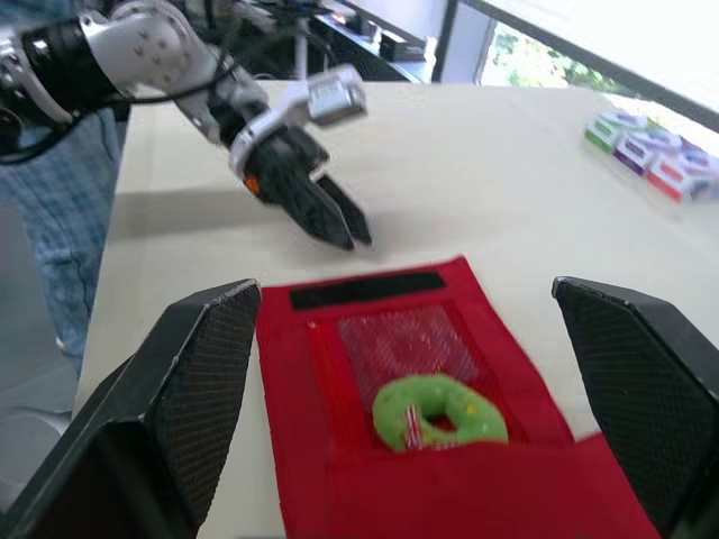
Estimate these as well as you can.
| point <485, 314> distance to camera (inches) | 13.1 |
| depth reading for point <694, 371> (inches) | 2.4 |
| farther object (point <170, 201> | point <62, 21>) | point <170, 201> |
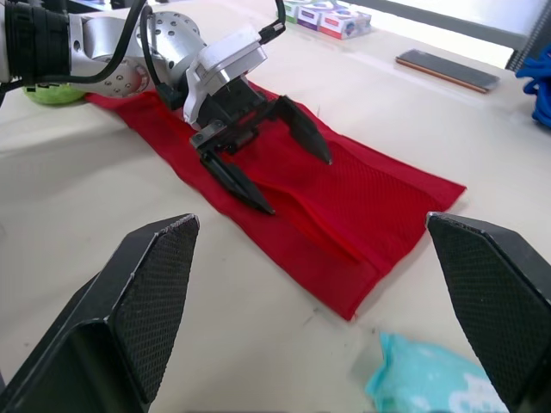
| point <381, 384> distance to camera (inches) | 7.0 |
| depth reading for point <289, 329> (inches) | 8.2 |
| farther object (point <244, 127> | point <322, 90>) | point <322, 90> |
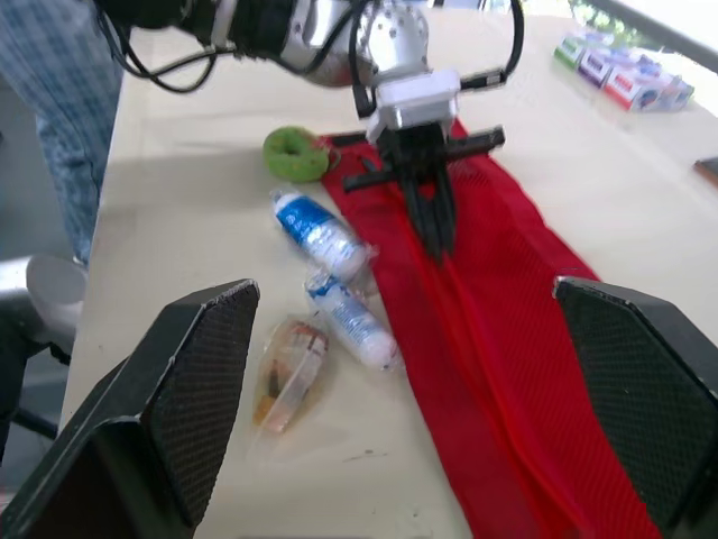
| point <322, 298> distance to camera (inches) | 11.4 |
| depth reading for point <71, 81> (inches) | 26.3 |
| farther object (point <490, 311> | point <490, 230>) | point <490, 230> |
